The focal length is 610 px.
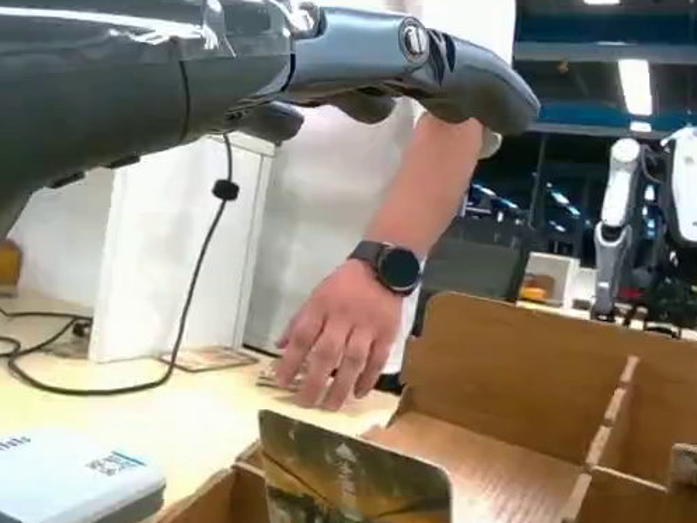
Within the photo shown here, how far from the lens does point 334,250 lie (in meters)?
0.705

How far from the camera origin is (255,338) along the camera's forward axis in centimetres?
70.0

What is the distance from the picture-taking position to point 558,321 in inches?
10.12

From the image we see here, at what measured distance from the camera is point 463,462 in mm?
254
